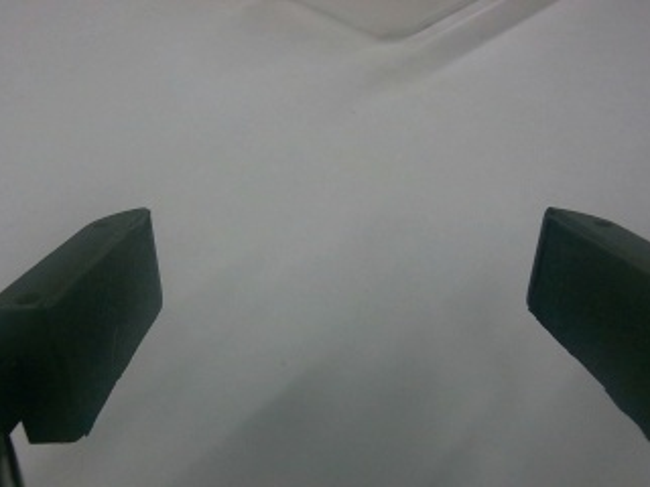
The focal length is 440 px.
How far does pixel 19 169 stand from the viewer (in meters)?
0.195

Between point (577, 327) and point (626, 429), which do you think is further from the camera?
point (626, 429)

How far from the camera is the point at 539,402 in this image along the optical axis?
0.117 metres

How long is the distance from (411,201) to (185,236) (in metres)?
0.085

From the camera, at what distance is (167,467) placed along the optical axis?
0.112 meters

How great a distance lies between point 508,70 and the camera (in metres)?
0.217

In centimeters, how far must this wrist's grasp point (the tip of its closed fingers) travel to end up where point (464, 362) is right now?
4.4

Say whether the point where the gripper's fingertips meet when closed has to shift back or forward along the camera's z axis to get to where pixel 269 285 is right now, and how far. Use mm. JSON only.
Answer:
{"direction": "forward", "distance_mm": 34}

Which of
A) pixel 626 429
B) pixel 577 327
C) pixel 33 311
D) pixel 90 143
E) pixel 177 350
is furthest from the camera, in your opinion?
pixel 90 143

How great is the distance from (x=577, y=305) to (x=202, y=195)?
137mm

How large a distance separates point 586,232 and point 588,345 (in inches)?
0.86

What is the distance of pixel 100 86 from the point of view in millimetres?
237

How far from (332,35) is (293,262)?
163 millimetres

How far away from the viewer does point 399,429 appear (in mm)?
115

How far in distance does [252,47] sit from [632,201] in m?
0.203

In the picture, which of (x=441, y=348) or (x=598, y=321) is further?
(x=441, y=348)

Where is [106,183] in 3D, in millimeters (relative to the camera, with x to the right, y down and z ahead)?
(-94, -26, 185)

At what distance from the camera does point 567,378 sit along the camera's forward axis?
0.121 meters

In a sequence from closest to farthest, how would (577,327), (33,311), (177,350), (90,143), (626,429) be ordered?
(33,311) < (577,327) < (626,429) < (177,350) < (90,143)

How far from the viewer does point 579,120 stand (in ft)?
0.620

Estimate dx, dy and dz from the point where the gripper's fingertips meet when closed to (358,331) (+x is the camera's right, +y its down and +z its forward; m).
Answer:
(0.003, 0.020, 0.021)

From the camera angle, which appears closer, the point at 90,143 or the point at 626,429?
the point at 626,429

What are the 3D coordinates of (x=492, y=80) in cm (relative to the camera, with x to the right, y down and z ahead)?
(8.0, -7.8, 21.2)

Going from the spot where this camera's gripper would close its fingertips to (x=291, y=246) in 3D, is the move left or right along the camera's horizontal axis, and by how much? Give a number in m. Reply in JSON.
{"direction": "left", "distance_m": 0.019}

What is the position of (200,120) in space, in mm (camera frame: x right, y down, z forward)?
(-60, -59, 209)

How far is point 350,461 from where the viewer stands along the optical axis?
0.365 ft

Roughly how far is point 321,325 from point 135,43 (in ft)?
0.754
